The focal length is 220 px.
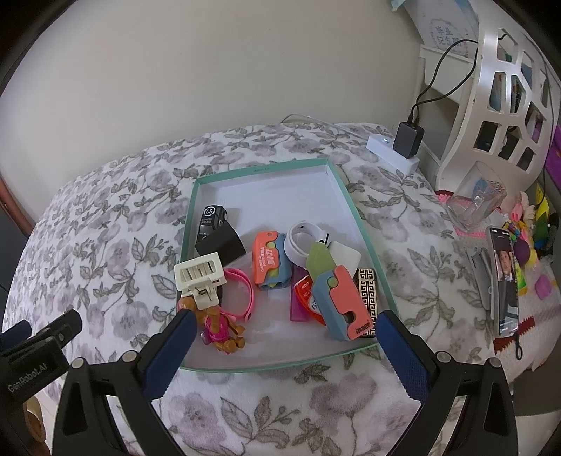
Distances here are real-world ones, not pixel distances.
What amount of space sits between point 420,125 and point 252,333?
0.714m

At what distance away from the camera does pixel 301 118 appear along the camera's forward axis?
509 mm

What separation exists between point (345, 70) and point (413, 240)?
45.2 cm

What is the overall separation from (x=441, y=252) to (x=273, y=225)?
25.7 centimetres

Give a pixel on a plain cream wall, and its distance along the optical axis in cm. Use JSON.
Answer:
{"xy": [210, 70], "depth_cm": 38.0}

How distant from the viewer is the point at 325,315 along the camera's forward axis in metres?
0.193

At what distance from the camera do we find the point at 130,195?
37.6cm

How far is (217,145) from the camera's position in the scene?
45.4 cm

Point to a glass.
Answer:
[477,199]

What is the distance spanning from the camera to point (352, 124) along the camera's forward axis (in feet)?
1.598

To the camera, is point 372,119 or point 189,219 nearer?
point 189,219

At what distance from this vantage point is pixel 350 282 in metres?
0.200

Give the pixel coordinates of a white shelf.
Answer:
(505,84)

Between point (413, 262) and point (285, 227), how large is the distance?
18.6cm

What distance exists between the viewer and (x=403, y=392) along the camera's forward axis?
0.552ft

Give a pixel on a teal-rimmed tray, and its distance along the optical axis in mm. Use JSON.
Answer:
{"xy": [334, 213], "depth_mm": 308}

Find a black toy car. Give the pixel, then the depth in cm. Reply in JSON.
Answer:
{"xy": [210, 221], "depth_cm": 27.6}

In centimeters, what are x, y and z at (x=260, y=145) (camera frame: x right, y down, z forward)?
(-5.2, -22.2, 43.4)

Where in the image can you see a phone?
(505, 284)

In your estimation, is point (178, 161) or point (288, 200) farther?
point (178, 161)

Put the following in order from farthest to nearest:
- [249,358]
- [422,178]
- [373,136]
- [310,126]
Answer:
[310,126]
[373,136]
[422,178]
[249,358]

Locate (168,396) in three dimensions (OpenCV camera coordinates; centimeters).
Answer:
(-13.3, 17.1, 17.7)

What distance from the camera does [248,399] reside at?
180 millimetres
